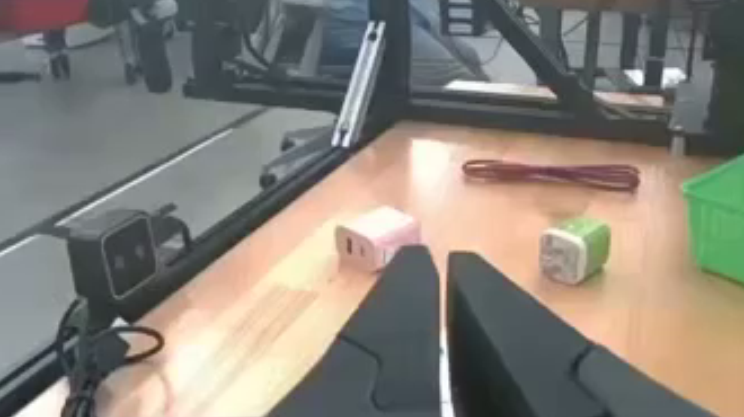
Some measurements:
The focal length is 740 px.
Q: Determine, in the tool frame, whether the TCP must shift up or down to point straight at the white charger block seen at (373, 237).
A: Down.
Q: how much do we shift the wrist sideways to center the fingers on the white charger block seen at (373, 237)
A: Left: 2.5 centimeters.
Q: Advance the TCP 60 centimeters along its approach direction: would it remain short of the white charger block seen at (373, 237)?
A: No.
